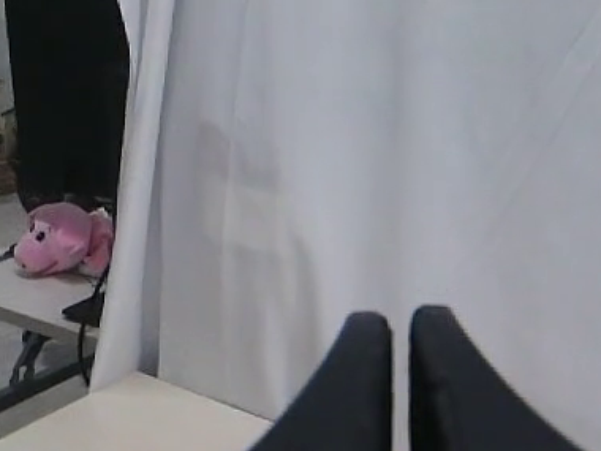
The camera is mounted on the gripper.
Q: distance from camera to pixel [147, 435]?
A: Approx. 0.949m.
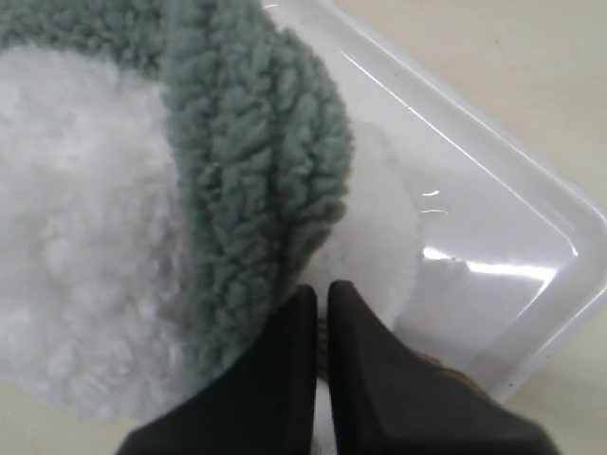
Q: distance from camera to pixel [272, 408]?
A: Approx. 0.063m.
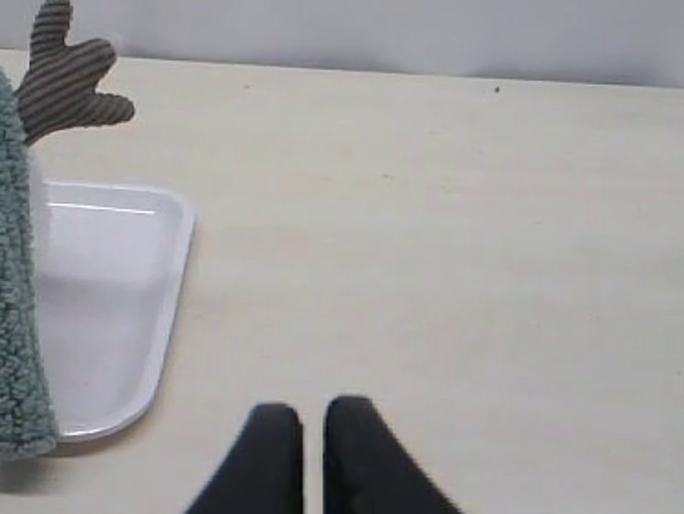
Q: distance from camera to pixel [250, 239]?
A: Approx. 0.485m.
